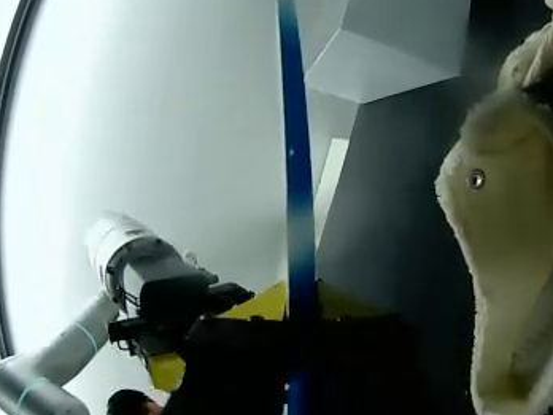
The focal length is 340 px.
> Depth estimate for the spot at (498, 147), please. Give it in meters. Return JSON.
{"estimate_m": 0.1}
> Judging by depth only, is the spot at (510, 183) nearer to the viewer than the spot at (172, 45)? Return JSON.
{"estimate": true}
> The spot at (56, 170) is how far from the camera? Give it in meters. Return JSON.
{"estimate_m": 1.6}
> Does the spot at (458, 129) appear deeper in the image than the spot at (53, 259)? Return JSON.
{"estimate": false}
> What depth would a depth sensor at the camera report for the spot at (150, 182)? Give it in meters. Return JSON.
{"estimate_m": 1.6}
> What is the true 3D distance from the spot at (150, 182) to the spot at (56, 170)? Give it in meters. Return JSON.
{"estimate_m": 0.6}
